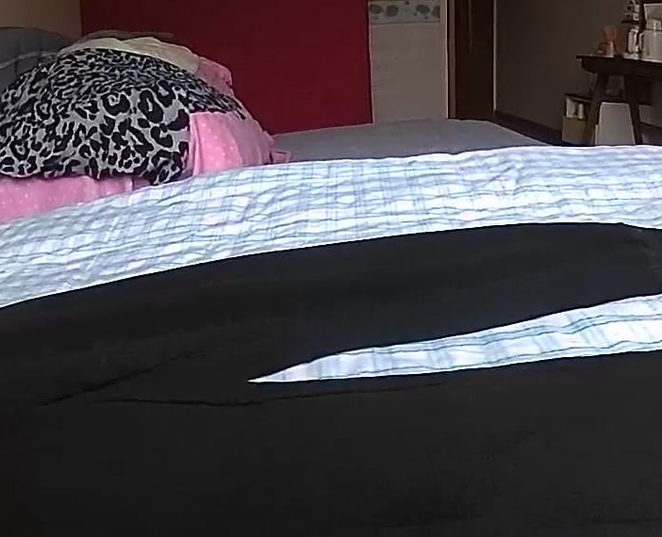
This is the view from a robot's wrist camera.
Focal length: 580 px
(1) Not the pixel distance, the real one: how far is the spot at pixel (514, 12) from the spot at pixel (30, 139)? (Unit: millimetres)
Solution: Roughly 4892 mm in a straight line.
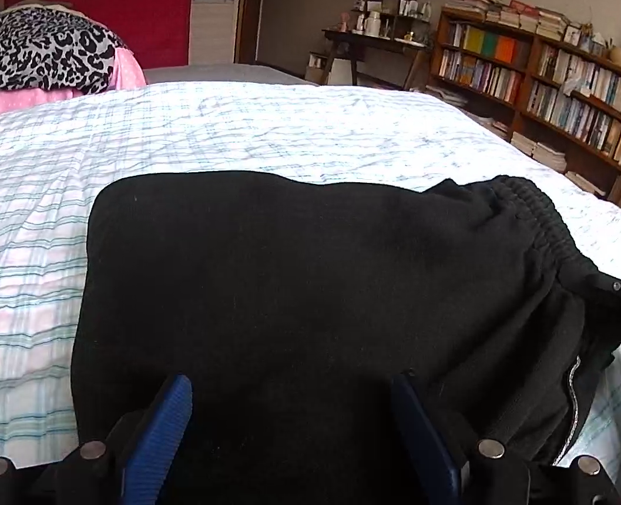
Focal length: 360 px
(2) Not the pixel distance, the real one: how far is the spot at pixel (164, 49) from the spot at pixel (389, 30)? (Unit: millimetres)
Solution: Roughly 2003 mm in a straight line.
